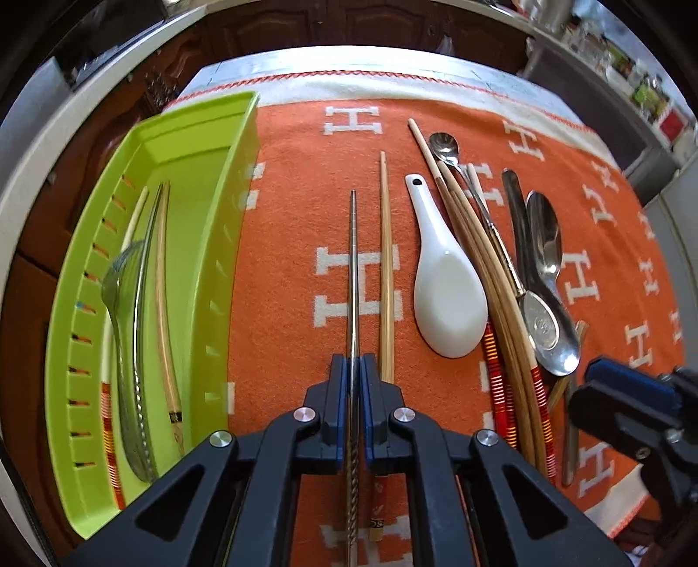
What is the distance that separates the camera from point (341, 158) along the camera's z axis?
174 millimetres

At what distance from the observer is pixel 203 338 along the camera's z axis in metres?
0.097

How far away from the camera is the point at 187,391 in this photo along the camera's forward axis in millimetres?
79

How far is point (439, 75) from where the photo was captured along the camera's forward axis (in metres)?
0.248

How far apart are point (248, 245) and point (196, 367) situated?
8.4 cm

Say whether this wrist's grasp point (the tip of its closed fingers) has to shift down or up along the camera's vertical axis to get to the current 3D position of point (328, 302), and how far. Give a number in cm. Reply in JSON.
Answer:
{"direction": "up", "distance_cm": 3.2}

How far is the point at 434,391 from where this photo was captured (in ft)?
0.413

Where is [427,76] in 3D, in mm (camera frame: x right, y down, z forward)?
(99, -272, 240)

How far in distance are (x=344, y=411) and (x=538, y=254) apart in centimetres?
15.2

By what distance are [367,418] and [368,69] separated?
1.150 ft

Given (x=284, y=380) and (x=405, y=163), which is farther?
(x=405, y=163)

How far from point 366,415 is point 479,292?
9.0 cm

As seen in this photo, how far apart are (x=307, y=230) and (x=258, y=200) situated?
0.140 ft

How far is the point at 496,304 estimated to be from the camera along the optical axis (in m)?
0.131

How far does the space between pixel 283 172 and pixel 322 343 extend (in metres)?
0.120

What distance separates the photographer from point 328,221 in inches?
6.13

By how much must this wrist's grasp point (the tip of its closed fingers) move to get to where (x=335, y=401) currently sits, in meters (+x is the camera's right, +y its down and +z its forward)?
(-0.004, 0.002, -0.042)

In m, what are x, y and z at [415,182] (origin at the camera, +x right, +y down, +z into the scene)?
(0.046, -0.077, 0.166)

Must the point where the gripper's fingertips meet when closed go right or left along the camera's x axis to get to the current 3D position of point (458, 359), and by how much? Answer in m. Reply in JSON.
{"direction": "right", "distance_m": 0.059}

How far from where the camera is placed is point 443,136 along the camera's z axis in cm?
17.6

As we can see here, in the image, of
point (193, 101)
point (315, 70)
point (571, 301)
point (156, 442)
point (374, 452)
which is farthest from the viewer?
point (315, 70)

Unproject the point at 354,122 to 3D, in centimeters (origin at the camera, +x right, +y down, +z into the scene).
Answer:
(0.6, -14.5, 19.0)

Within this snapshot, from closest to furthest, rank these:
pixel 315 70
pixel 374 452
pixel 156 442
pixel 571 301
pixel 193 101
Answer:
pixel 374 452
pixel 156 442
pixel 571 301
pixel 193 101
pixel 315 70

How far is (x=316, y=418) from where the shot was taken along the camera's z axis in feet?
0.257

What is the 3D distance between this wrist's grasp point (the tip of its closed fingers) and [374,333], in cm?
2.1

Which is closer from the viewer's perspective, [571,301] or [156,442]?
[156,442]
